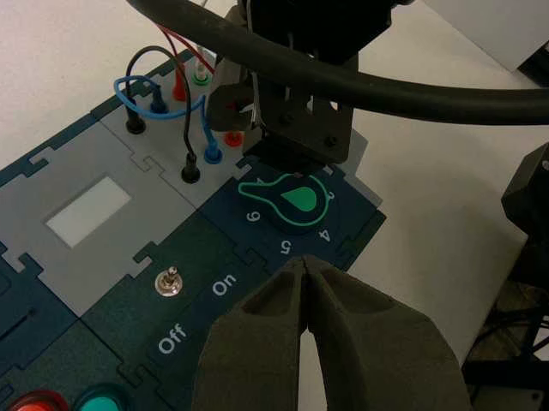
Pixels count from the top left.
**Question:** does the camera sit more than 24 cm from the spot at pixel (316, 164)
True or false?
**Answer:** false

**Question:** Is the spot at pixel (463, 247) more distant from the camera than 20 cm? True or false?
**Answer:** true

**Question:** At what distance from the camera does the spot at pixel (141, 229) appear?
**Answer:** 25.2 cm

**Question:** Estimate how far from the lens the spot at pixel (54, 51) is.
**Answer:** 29.3 cm

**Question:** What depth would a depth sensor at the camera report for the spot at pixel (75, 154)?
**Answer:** 26.2 cm

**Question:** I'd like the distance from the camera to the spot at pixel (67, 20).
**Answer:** 30.6 cm

